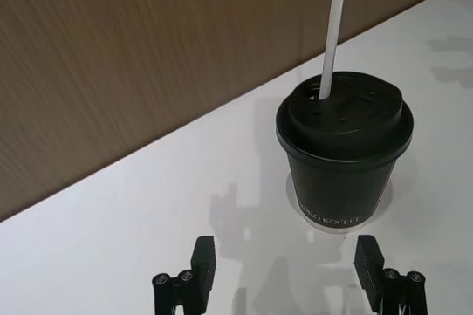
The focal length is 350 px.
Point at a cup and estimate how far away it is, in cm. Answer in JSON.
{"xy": [345, 140], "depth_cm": 20.6}
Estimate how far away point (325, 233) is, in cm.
28.8
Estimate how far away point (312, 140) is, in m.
0.213
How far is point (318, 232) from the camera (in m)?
0.289
